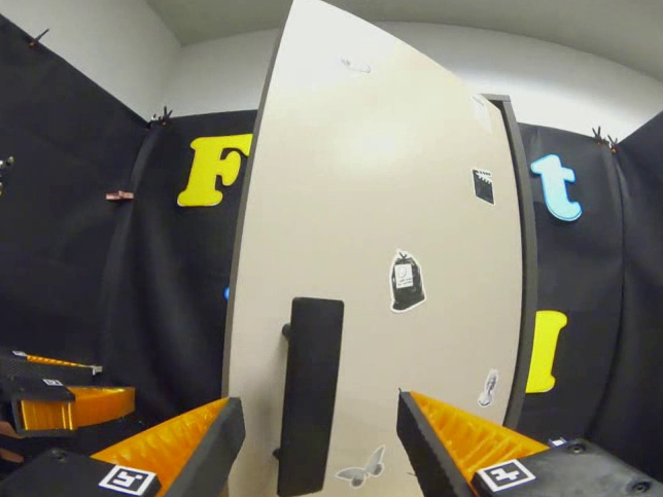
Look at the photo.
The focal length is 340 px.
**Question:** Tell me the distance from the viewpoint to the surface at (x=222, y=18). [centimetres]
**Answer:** approximately 139.5 centimetres

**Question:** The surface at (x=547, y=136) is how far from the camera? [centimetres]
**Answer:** approximately 91.6 centimetres

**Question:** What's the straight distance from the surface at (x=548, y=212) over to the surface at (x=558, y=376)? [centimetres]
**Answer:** approximately 54.0 centimetres

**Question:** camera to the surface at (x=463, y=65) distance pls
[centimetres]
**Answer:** approximately 122.7 centimetres

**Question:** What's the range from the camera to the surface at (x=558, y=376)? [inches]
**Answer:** approximately 27.2 inches

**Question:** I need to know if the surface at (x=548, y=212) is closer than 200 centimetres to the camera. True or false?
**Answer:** true

